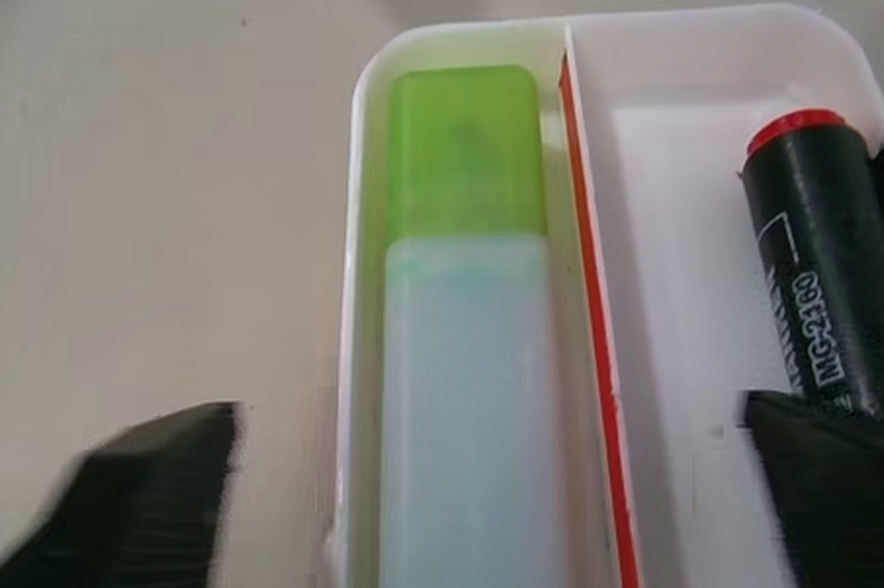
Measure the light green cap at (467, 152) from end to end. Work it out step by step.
Physical span ≈ 2.6 cm
Opposite edges: (391, 157), (539, 149)
Span in pixels = √((539 - 391)² + (157 - 149)²) = 148 px
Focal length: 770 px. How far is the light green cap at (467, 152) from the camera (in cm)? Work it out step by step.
Depth = focal length · physical span / span in pixels = 770 · 2.6 / 148 = 13.5 cm
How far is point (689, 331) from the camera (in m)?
0.139
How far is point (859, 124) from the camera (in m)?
0.144
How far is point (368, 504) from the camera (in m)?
0.119
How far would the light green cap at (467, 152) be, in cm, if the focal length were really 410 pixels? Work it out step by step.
Depth = focal length · physical span / span in pixels = 410 · 2.6 / 148 = 7.2 cm
